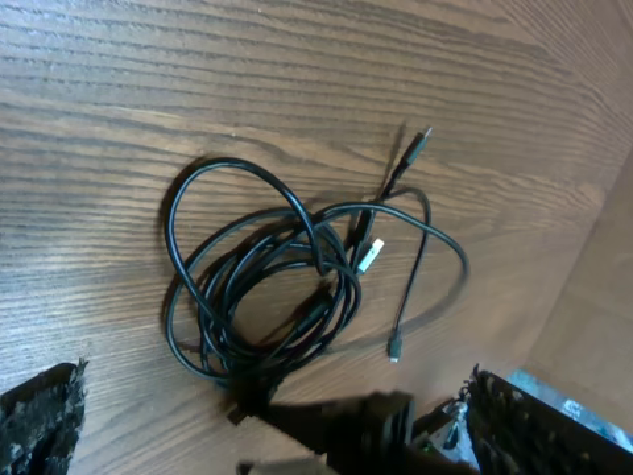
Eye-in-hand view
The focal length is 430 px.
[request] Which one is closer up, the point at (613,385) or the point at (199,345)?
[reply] The point at (199,345).
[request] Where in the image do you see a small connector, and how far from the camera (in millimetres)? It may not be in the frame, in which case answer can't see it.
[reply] (396,350), 468 millimetres
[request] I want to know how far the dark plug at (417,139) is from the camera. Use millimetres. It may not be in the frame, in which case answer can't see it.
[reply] 335 millimetres.
